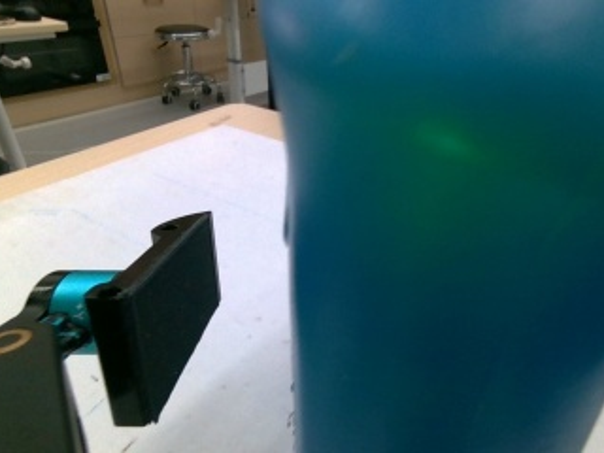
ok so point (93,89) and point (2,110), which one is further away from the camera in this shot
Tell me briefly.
Looks like point (93,89).

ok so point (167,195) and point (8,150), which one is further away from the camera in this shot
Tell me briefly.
Looks like point (8,150).

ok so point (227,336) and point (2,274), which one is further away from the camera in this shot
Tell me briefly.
Looks like point (2,274).

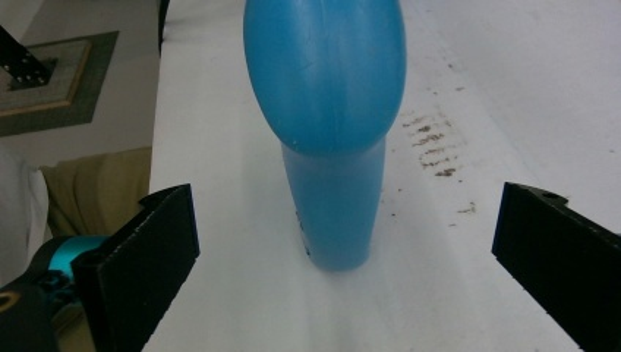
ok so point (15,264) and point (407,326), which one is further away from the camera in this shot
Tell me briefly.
Looks like point (15,264).

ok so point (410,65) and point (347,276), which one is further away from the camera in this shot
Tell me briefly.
Looks like point (410,65).

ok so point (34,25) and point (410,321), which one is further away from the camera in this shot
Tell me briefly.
Looks like point (34,25).

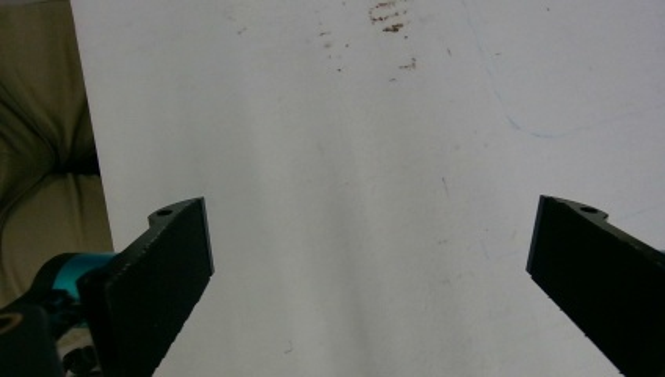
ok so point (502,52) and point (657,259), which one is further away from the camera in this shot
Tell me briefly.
Looks like point (502,52).

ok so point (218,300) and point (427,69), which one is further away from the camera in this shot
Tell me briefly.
Looks like point (427,69).

